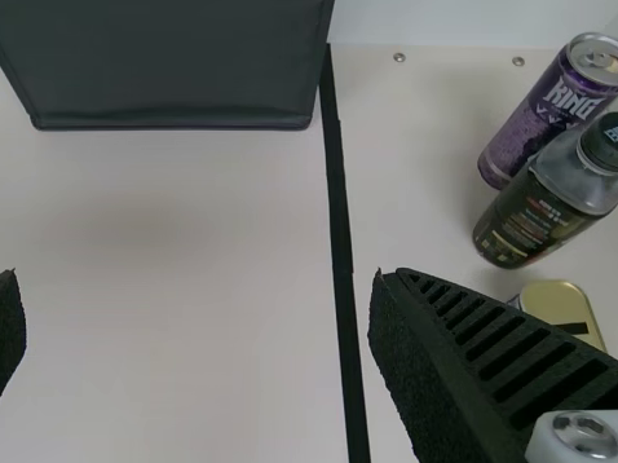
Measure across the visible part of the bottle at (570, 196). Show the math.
Real span ≈ 6.5 cm
Edge pixels: (534, 155), (593, 223)
Span in pixels = √((593 − 534)² + (223 − 155)²) = 90 px
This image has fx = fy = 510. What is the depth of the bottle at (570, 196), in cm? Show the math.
Distance = focal length × real span ÷ span in pixels = 510 × 6.5 ÷ 90 = 36.8 cm
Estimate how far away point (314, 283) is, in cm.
46.5
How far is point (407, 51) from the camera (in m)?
0.59
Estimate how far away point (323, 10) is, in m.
0.41
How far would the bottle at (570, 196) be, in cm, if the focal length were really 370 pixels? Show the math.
Distance = focal length × real span ÷ span in pixels = 370 × 6.5 ÷ 90 = 26.7 cm
